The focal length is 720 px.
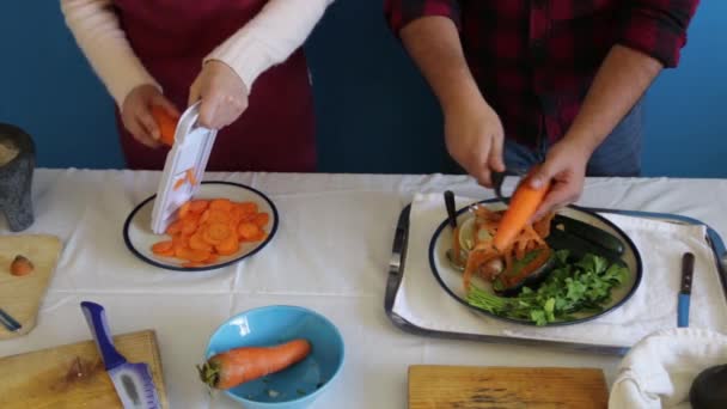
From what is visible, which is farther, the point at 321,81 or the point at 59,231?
the point at 321,81

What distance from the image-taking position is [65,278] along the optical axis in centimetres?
113

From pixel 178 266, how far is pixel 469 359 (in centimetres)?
47

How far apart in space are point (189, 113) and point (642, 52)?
0.72m

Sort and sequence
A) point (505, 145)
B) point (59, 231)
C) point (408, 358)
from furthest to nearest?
point (505, 145), point (59, 231), point (408, 358)

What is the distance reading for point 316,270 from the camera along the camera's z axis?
1.13m

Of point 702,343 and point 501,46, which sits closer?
point 702,343

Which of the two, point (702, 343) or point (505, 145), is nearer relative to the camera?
point (702, 343)

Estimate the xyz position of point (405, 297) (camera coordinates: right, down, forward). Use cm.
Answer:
(6, 14, 106)

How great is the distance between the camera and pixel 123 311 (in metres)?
1.07

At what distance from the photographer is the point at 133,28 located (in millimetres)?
1395

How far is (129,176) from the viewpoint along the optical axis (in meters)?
1.38

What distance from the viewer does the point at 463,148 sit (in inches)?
43.1

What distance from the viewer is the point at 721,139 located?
73.3 inches

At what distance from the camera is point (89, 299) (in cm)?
110

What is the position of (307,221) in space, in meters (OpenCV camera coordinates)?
(-0.10, 0.03, 1.24)

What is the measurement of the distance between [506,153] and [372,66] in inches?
20.8

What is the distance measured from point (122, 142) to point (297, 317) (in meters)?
0.75

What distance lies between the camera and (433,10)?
1.24 meters

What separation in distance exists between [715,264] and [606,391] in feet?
1.04

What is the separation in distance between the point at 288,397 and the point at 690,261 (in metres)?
0.62

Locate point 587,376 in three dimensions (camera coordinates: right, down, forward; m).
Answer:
(0.28, 0.22, 0.91)

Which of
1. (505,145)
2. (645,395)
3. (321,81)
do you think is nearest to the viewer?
(645,395)
